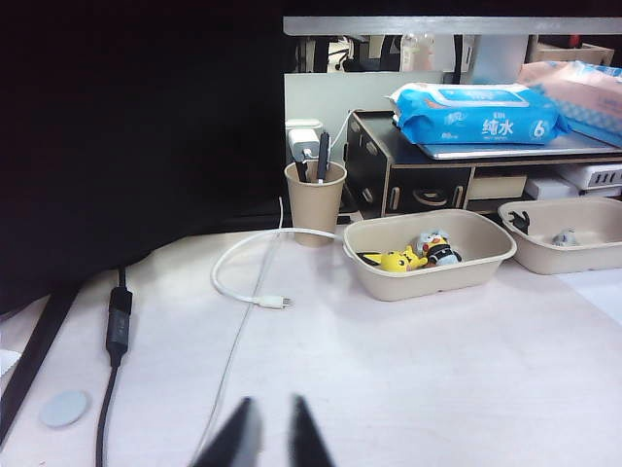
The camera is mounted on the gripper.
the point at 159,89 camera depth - 40.1cm
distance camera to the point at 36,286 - 39.6cm
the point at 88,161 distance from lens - 38.2cm
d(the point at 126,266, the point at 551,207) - 53.2cm
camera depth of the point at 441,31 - 50.7cm
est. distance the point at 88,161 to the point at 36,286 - 12.3cm
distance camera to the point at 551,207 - 57.6cm
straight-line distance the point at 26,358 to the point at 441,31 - 53.6cm
